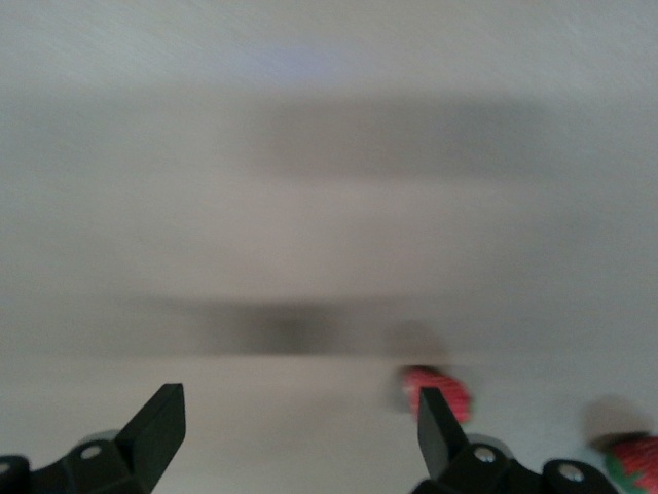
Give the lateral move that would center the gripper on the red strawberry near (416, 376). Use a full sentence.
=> The horizontal offset in the image from the tool tip to the red strawberry near (416, 376) is 5.7 centimetres right.
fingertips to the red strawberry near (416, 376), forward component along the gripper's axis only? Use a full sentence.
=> To be level with the red strawberry near (416, 376), the gripper must still advance 4.9 centimetres.
